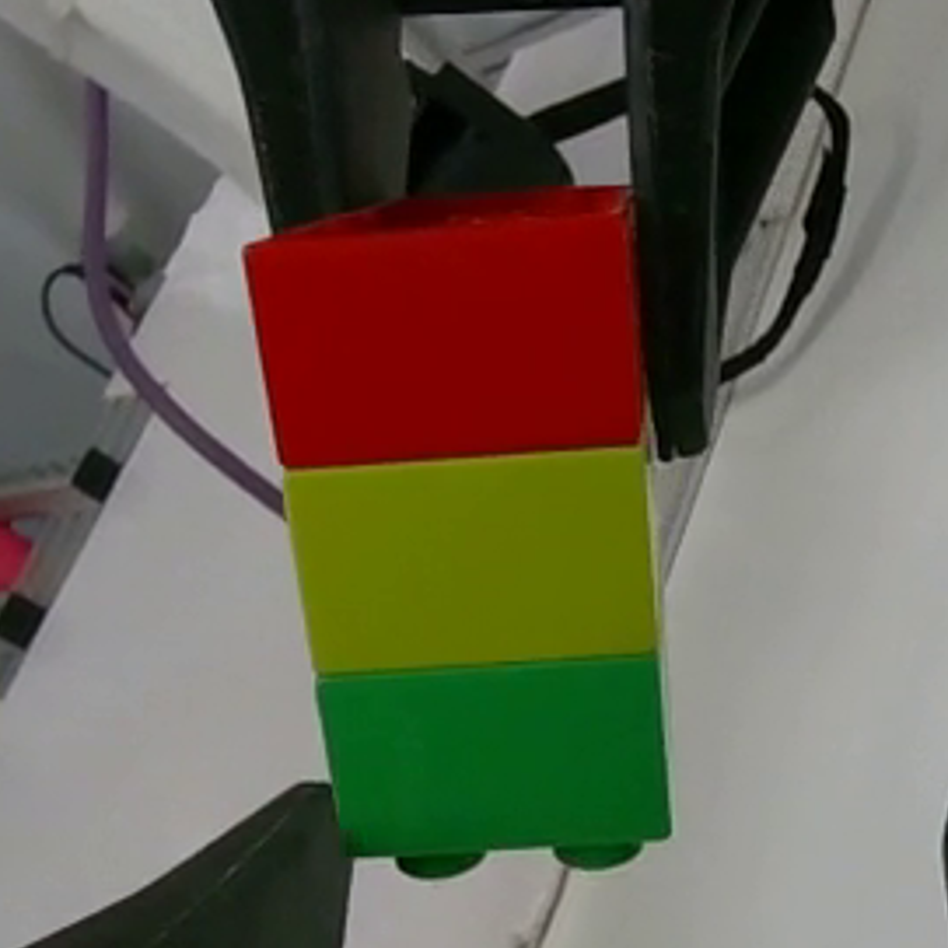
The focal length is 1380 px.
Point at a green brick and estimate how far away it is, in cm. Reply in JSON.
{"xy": [512, 753], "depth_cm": 12.8}
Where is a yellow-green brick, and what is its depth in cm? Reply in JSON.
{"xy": [512, 554], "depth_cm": 12.1}
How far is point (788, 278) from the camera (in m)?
0.569
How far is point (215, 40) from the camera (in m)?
0.427
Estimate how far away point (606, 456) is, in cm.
11.9
